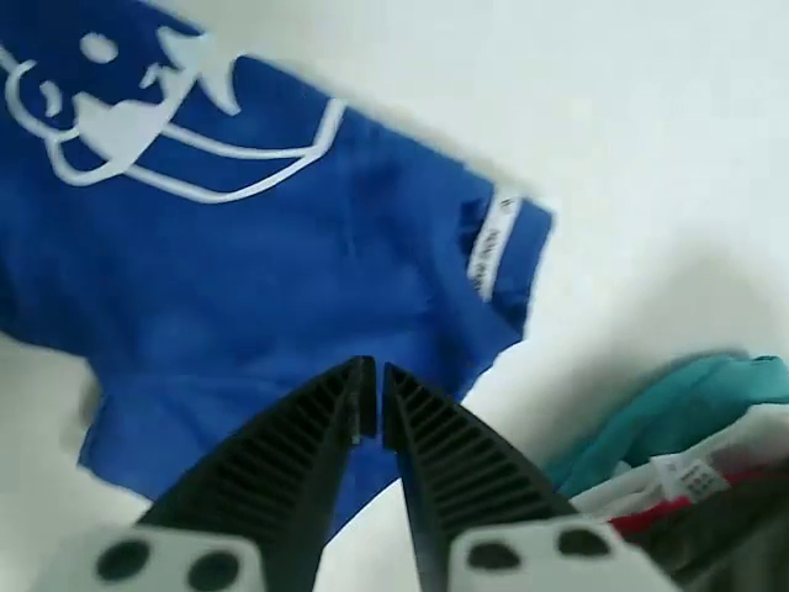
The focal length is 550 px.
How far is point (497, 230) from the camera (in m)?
0.23
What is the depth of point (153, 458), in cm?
24.3
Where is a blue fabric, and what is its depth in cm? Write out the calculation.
Location: (204, 296)
Edges: (108, 480), (305, 85)
Apparent size = √((305 - 108)² + (480 - 85)²) = 441 px
Physical size ≈ 18.7 cm
Depth = focal length · physical size / apparent size = 550 · 18.7 / 441 = 23.3 cm
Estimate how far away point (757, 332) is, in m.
0.26
